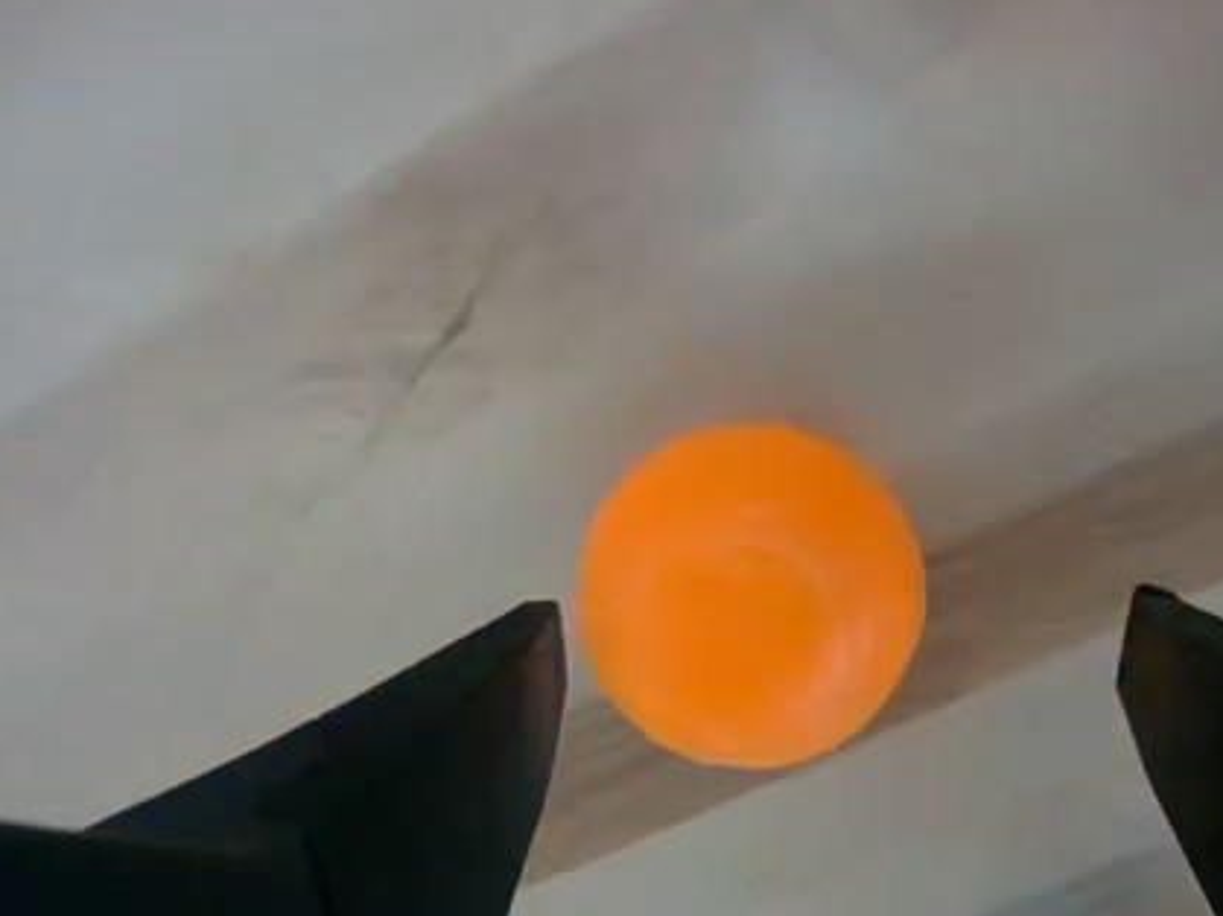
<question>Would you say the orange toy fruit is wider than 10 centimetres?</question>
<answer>no</answer>
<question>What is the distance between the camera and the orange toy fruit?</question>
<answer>12.5 centimetres</answer>
